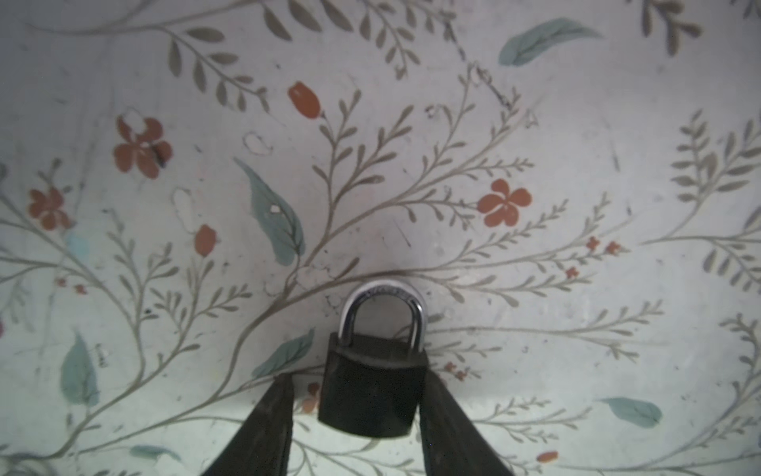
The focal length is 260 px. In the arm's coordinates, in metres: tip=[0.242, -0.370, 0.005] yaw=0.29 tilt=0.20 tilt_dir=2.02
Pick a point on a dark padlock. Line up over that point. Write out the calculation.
Dark padlock: at (371, 398)
Going straight down, the gripper lands at: (355, 389)
Offset right in the picture: about 0.005 m
Offset up in the picture: about 0.007 m, after correcting for the viewing angle (in raw pixels, the point is below the landing spot)
Picture right, in the arm's axes = (cos(yaw), sin(yaw)) = (cos(0.29), sin(0.29)) = (0.958, 0.286)
Picture up, in the arm's axes = (-sin(yaw), cos(yaw)) = (-0.286, 0.958)
Move = offset right * picture right + offset up * picture up = 0.005 * (0.958, 0.286) + 0.007 * (-0.286, 0.958) = (0.003, 0.008) m
New position = tip + move = (0.242, -0.370) + (0.003, 0.008) = (0.245, -0.362) m
Length of the move = sqrt(0.003^2 + 0.008^2) = 0.009 m
Lined up to begin with (within 0.02 m)? 0.009 < 0.02, so yes
